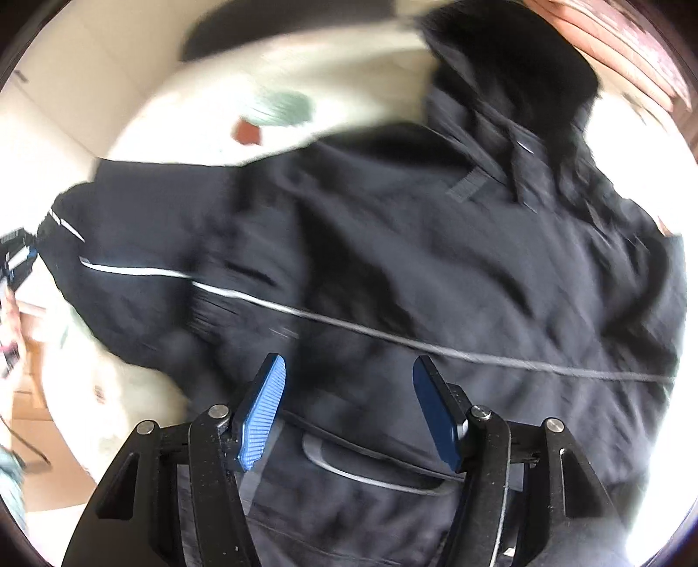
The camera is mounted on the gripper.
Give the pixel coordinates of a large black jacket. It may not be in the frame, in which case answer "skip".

x=436, y=271

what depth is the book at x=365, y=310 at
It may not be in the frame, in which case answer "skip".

skip

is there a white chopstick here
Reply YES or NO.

NO

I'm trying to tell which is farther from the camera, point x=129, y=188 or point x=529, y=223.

Point x=129, y=188, by depth.

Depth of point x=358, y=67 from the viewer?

0.294 meters or so.

